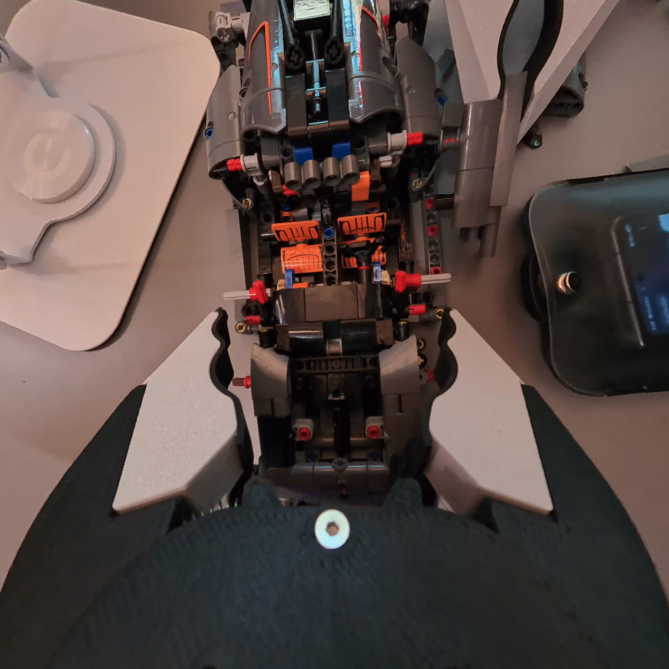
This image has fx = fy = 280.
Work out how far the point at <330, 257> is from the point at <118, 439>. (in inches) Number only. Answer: 4.1
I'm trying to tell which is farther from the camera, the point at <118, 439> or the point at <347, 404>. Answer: point at <347, 404>
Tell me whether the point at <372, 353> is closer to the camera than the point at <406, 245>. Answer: Yes
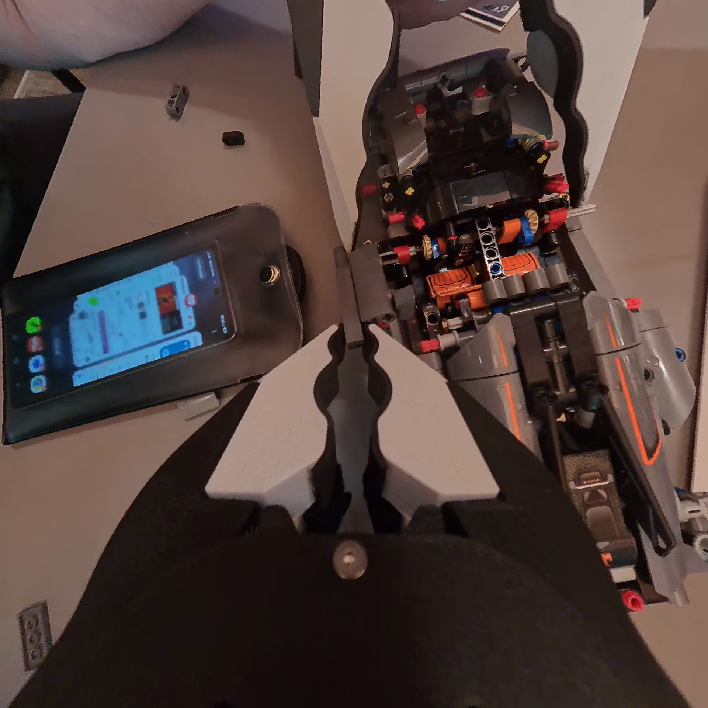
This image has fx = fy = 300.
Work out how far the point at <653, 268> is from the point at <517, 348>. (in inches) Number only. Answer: 5.1
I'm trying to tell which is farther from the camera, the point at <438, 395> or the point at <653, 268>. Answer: point at <653, 268>
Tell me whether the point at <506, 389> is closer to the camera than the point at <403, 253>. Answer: Yes
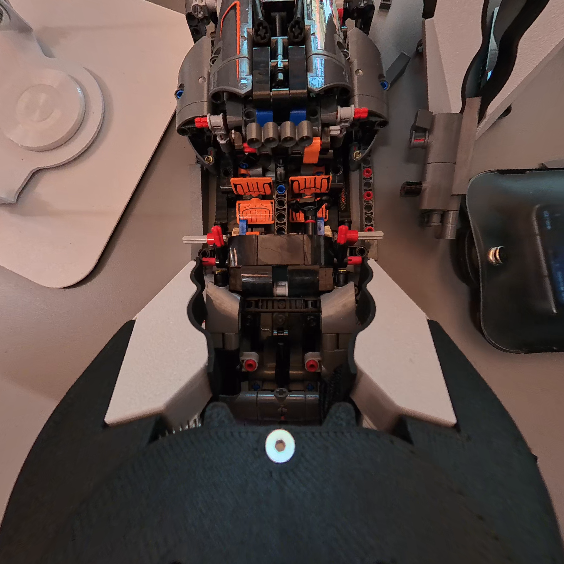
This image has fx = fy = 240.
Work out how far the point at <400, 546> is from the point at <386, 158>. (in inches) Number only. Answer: 7.5
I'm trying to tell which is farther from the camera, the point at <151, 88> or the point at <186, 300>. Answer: point at <151, 88>
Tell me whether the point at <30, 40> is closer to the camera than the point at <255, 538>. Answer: No
